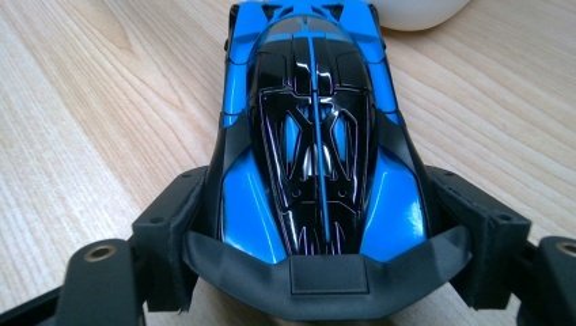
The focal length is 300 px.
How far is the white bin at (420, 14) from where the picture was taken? ~0.14 m.
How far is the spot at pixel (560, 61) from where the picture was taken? ~0.15 m.
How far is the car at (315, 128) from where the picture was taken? ~0.08 m.
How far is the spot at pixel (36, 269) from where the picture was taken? ~0.10 m.
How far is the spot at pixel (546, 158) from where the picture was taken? ~0.12 m.
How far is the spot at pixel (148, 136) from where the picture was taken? ~0.13 m.
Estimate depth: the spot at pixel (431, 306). ~0.10 m.
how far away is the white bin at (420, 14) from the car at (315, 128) ~0.11 m.
